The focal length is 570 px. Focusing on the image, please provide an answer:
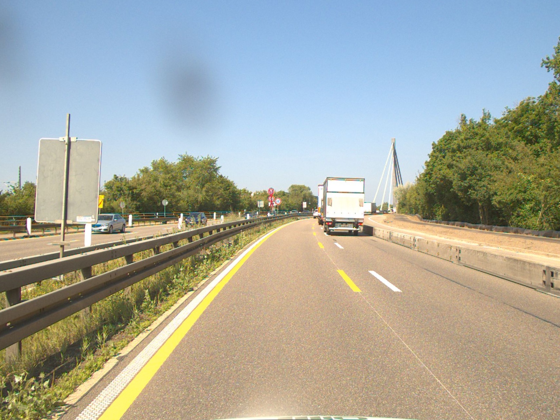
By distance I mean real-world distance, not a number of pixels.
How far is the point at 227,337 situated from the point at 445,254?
1286cm

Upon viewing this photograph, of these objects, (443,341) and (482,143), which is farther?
(482,143)

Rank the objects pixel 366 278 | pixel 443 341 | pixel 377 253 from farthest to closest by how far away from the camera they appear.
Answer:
pixel 377 253 > pixel 366 278 > pixel 443 341

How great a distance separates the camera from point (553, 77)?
46.2 metres

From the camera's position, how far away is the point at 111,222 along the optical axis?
4450cm

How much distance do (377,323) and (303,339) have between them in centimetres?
149

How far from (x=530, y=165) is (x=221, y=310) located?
37256 millimetres

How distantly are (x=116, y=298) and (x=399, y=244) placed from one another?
19056 mm

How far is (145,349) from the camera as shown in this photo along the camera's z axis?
6170 millimetres

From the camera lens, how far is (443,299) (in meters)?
9.74

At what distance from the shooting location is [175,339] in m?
6.89

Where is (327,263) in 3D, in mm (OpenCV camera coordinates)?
(1344, 1454, 16030)

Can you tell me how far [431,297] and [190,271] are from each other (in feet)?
15.9

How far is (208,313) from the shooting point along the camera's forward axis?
26.8 ft

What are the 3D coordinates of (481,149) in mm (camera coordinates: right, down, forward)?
(18199, -5211, 50547)

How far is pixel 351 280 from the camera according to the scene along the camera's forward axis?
12234mm

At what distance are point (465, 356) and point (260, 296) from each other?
4.64 m

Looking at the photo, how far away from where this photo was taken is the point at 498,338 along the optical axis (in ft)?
22.4

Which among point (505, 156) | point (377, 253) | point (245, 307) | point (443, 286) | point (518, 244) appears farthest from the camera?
point (505, 156)

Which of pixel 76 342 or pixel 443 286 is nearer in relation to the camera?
pixel 76 342

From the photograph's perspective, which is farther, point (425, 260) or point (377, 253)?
point (377, 253)

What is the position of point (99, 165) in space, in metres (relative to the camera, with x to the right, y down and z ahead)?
(-3.60, -0.84, 11.35)

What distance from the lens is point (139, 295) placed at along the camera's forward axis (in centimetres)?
909
